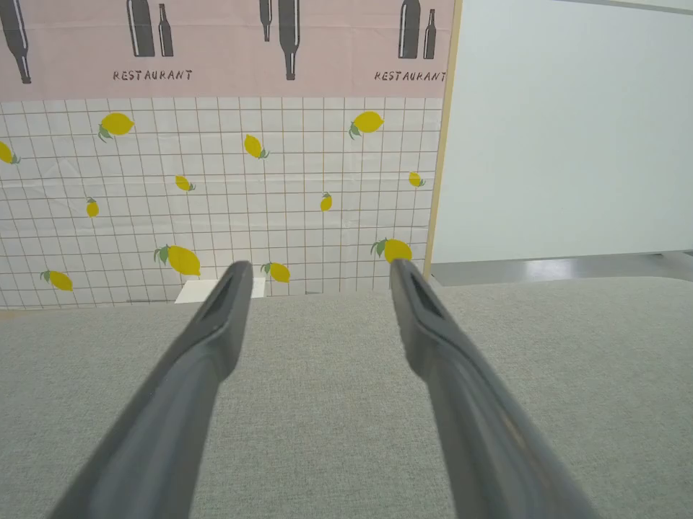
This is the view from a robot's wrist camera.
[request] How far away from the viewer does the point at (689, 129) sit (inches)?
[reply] About 48.4 in.
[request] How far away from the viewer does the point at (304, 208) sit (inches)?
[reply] About 36.5 in.
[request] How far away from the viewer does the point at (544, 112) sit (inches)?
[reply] About 43.6 in.
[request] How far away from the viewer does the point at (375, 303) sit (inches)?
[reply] About 18.1 in.
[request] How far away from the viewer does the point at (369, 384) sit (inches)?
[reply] About 12.7 in.
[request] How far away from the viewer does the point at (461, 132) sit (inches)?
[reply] About 42.7 in.
